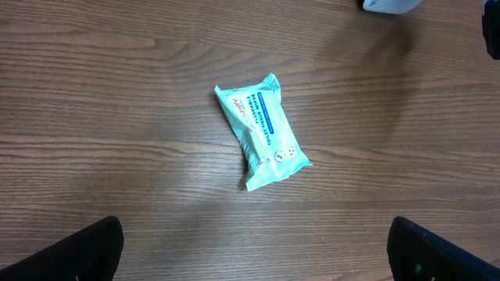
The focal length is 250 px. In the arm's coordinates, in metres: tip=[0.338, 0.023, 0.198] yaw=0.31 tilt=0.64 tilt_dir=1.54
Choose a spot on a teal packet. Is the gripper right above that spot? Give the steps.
Teal packet: pixel (276, 158)
Going straight down, the gripper lands at: (206, 195)
Error right in the picture ≈ 0.074 m
Error up in the picture ≈ 0.042 m
Picture right, in the arm's axes = (cos(yaw), sin(yaw)) = (cos(0.31), sin(0.31)) = (0.952, 0.305)
Picture up, in the arm's axes = (-sin(yaw), cos(yaw)) = (-0.305, 0.952)
Move = error right * picture right + error up * picture up = 0.074 * (0.952, 0.305) + 0.042 * (-0.305, 0.952) = (0.058, 0.063) m
Goal = tip + move = (0.338, 0.023) + (0.058, 0.063) = (0.396, 0.086) m
Length of the move = sqrt(0.058^2 + 0.063^2) = 0.086 m
Lined up (within 0.02 m)? 0.086 >= 0.02, so no
